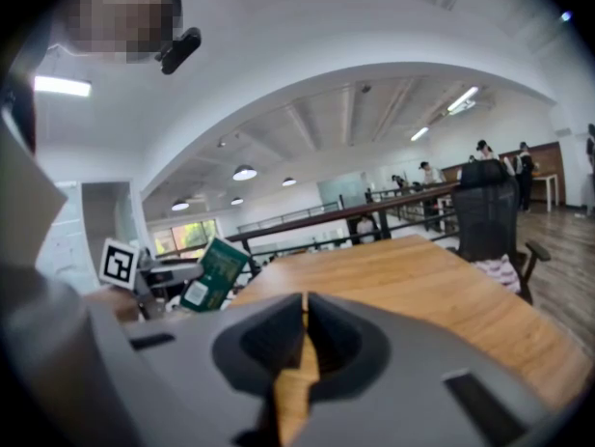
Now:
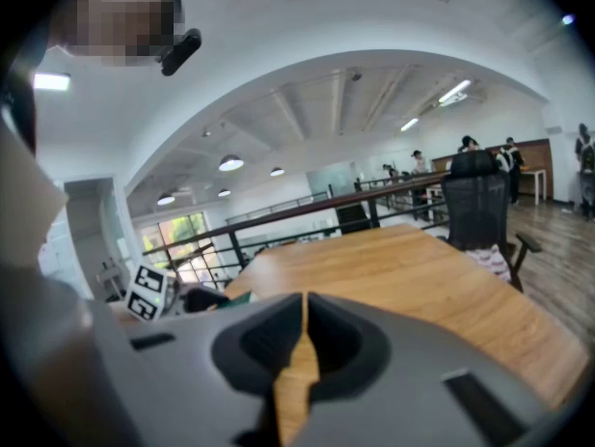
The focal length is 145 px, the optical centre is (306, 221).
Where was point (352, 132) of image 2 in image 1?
[363, 143]
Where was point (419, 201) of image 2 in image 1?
[431, 211]
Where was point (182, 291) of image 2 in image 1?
moved
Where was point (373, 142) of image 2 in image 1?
[384, 152]
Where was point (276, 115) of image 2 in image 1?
[288, 127]
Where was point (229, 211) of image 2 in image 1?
[242, 219]
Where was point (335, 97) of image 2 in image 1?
[345, 109]
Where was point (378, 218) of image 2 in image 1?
[389, 229]
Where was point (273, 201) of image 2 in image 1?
[284, 210]
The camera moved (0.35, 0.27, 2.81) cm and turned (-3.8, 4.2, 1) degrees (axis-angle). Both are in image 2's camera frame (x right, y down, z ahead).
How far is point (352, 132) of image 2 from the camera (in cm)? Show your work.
In image 1: (363, 143)
Lens distortion: too large to triangulate
Depth ≈ 566.0 cm
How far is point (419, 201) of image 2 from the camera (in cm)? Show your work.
In image 1: (431, 211)
Lens distortion: too large to triangulate
Depth ≈ 241.4 cm
